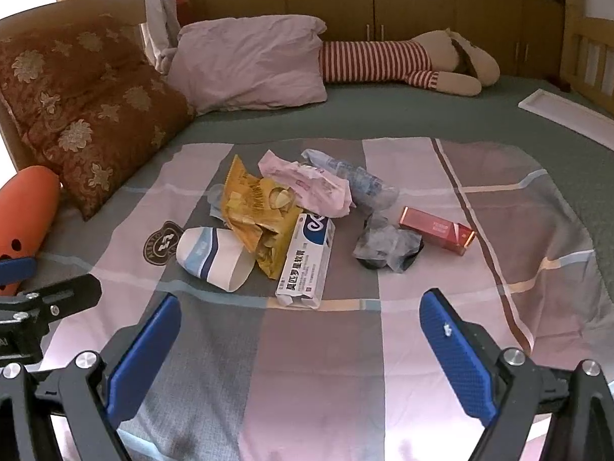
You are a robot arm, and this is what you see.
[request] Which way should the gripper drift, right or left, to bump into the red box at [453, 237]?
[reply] right
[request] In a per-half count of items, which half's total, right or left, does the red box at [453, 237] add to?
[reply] right
